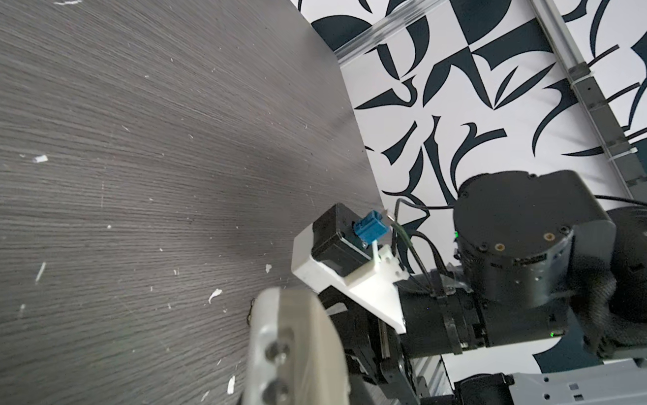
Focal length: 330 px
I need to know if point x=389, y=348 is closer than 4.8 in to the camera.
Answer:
no
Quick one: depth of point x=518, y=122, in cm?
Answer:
75.8
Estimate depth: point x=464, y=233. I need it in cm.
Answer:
18.5
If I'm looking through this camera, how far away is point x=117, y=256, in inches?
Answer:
7.3
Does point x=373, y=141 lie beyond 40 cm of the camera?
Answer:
yes
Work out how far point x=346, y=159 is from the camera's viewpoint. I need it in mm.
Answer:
662
